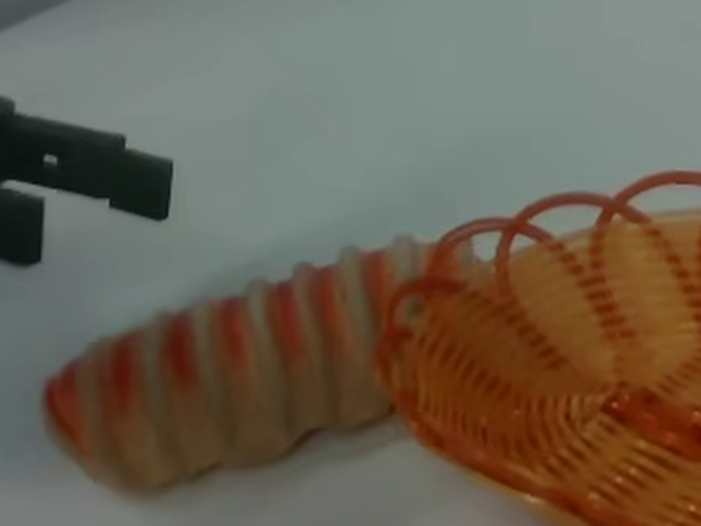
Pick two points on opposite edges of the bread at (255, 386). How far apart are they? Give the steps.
Actual size: about 5.6 cm
Endpoints: (223, 296), (280, 457)
Size in the image = sqrt((280 - 223)^2 + (457 - 296)^2) = 171 px
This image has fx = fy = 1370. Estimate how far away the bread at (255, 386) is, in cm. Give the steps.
Distance from the camera = focal length * actual size / size in the image = 1370 * 5.6 / 171 = 44.9 cm
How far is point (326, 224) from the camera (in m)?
0.554
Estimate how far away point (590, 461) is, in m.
0.362
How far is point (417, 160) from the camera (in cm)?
58.3
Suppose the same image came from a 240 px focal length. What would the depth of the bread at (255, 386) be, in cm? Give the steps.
Distance from the camera = focal length * actual size / size in the image = 240 * 5.6 / 171 = 7.9 cm
